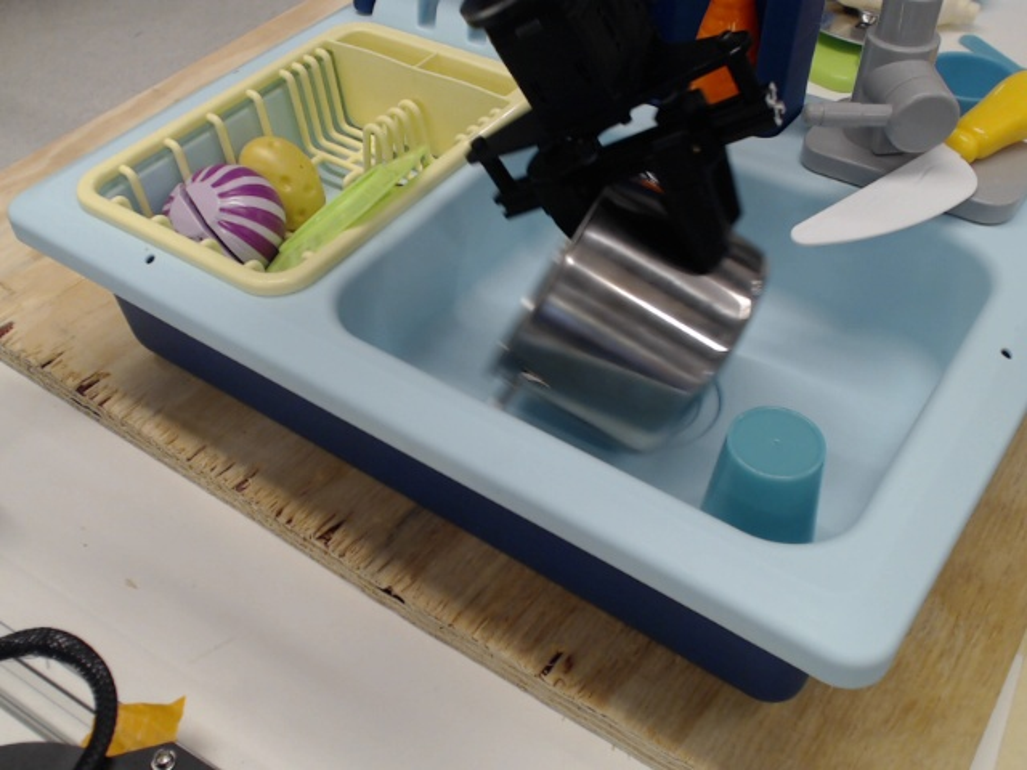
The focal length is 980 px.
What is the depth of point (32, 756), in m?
0.27
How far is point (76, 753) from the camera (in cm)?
26.6
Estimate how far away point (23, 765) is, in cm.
26.4
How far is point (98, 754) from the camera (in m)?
0.27
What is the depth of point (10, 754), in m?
0.27
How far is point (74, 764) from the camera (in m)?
0.26
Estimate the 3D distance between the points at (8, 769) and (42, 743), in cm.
1.0
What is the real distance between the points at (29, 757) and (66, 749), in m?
0.01
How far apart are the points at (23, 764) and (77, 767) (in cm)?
1.5
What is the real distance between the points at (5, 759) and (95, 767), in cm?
2.5
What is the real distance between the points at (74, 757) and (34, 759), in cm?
1.1
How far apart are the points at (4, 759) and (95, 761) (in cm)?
2.5
